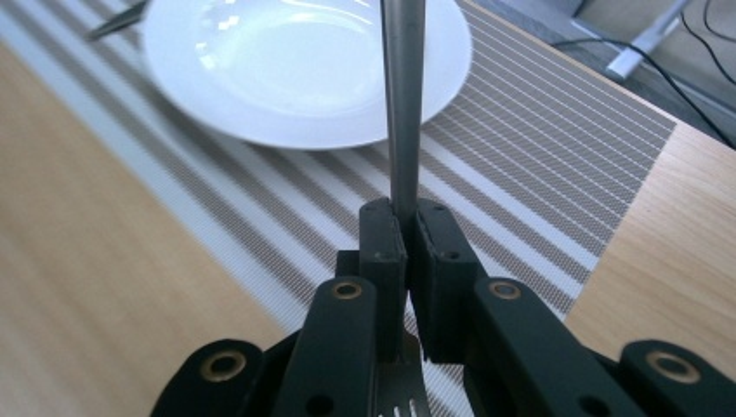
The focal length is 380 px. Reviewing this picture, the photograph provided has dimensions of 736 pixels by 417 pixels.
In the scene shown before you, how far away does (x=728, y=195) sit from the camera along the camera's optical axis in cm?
25.3

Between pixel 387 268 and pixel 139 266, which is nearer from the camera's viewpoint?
pixel 387 268

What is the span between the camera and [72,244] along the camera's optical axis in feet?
0.65

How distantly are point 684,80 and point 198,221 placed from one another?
167.6 centimetres

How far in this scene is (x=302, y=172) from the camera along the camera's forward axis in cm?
23.1

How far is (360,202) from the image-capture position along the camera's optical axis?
22.5cm

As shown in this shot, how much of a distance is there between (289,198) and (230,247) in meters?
0.04

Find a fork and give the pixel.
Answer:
(403, 96)

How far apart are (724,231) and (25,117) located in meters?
0.45

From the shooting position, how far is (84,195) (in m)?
0.21

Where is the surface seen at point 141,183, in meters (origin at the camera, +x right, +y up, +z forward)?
(-0.131, 0.014, 0.218)

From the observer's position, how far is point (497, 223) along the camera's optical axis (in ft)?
0.74

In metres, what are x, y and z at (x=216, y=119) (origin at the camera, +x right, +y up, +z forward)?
(-0.081, 0.048, 0.201)

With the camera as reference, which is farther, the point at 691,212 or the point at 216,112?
the point at 691,212

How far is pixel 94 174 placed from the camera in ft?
0.71

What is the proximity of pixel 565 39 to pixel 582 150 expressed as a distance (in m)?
1.33

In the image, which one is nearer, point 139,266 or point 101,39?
point 139,266

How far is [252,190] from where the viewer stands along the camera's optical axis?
22.2cm
